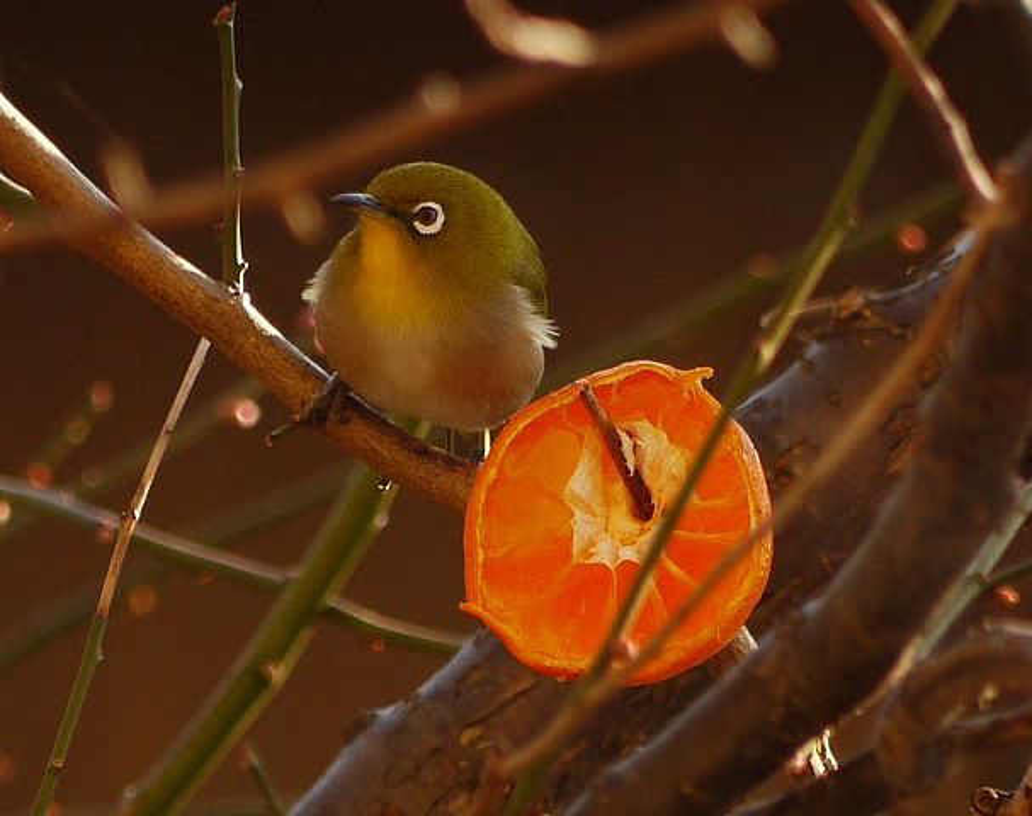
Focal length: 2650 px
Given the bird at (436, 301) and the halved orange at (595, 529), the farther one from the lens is the bird.
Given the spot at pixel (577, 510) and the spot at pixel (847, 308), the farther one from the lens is the spot at pixel (847, 308).
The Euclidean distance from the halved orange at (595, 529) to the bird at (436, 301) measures 0.15m.
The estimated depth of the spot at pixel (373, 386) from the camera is 0.57m.
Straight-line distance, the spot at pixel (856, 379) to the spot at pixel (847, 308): 0.02m.
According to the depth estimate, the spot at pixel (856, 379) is 0.54m from the camera.
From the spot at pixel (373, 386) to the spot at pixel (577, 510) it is 0.13m.
